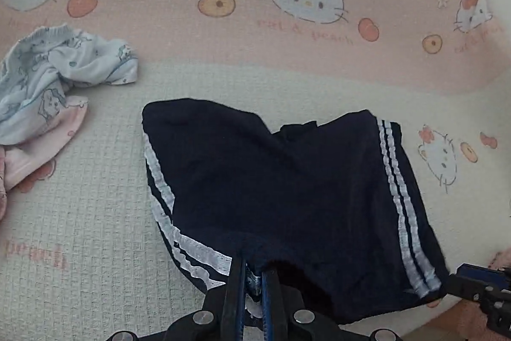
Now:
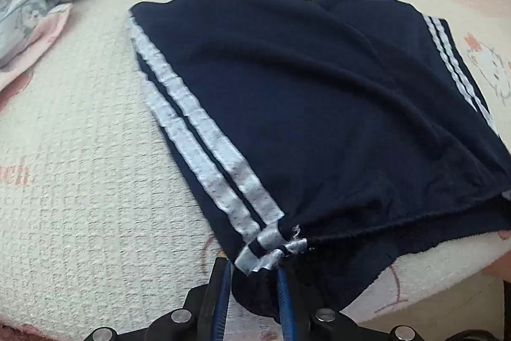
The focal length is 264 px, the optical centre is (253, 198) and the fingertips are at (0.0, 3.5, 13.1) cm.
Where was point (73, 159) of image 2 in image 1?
[106, 256]
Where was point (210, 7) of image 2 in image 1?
[199, 125]
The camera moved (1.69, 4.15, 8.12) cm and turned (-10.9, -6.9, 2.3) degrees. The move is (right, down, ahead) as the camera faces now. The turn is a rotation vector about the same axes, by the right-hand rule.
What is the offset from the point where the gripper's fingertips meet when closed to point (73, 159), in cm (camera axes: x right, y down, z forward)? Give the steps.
Same point in image 1: (106, 256)
Lens distortion: too large to triangulate
Estimated depth ≈ 14.7 cm
Right of the camera ≈ -12.1 cm
Down from the camera ≈ -2.6 cm
Offset = (right, down, depth) - fingertips = (-12.1, -2.6, 14.7) - (0.0, 3.5, 13.1) = (-12.1, -6.1, 1.6) cm
Would the fingertips close on that exact spot? no
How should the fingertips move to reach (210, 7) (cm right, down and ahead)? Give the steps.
Same point in image 1: (199, 125)
Lens distortion: too large to triangulate
Estimated depth ≈ 17.2 cm
Right of the camera ≈ -3.5 cm
Down from the camera ≈ -15.6 cm
Offset = (right, down, depth) - fingertips = (-3.5, -15.6, 17.2) - (0.0, 3.5, 13.1) = (-3.5, -19.1, 4.1) cm
Would the fingertips close on that exact spot? no
